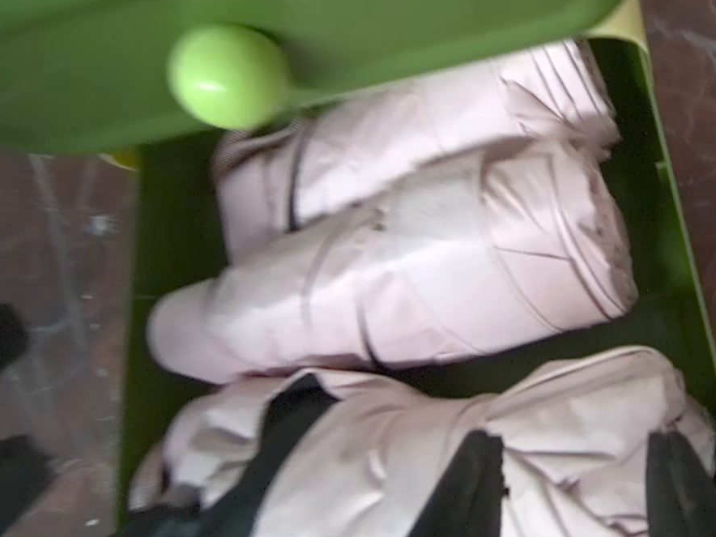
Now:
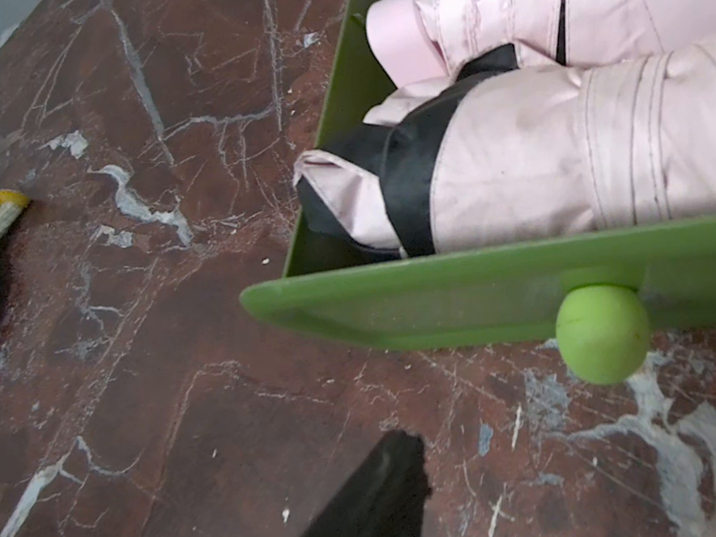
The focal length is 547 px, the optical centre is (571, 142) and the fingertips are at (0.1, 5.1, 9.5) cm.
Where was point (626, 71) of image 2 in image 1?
[426, 466]
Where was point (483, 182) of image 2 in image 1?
out of view
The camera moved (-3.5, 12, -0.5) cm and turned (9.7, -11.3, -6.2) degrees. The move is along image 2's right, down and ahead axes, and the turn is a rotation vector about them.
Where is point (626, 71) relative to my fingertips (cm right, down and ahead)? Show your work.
Same point in image 1: (426, 466)
Lens distortion: small
With the camera's turn undone = (426, 466) rotated by (-9.7, 11.3, 6.2) degrees = (485, 575)
Disparity in y = 575 - 71 = 504 px
Pixels from centre = 575 - 142 = 433 px
Depth = (focal length * move down - pixels from centre * move ahead) / disparity = (547 * 12 - 433 * (-0.5)) / 504 = (6564 - (-216.5)) / 504 = 6780.5 / 504 = 13.5 cm
Right of the camera: about 1.4 cm
Down from the camera: about -1.6 cm
From the fingertips = (right, down, depth) - fingertips = (1.4, -1.6, 13.5) - (0.1, 5.1, 9.5) = (1.3, -6.7, 4.0) cm
Would closing now pinch that exact spot? no
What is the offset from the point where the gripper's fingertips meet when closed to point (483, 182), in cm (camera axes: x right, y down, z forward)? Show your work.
Same point in image 1: out of view, so can't triangulate
Depth: about 13.8 cm
Right of the camera = (x - centre x) * depth / focal length = (483 - 571) * 13.8 / 547 = -2.2 cm
Down from the camera = (y - centre y) * depth / focal length = (182 - 142) * 13.8 / 547 = 1.0 cm
From the fingertips = (right, down, depth) - fingertips = (-2.2, 1.0, 13.8) - (0.1, 5.1, 9.5) = (-2.3, -4.1, 4.3) cm
Would closing now pinch that exact spot? no
